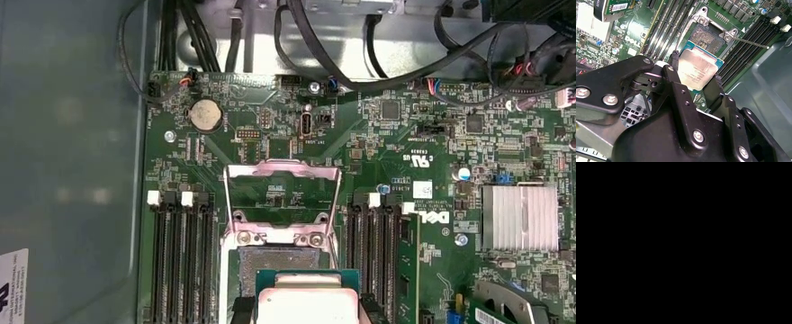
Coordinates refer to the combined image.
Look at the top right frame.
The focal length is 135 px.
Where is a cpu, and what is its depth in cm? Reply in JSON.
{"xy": [699, 72], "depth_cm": 14.4}
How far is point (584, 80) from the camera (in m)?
0.062
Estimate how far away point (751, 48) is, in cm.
20.6
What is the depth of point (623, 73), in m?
0.079
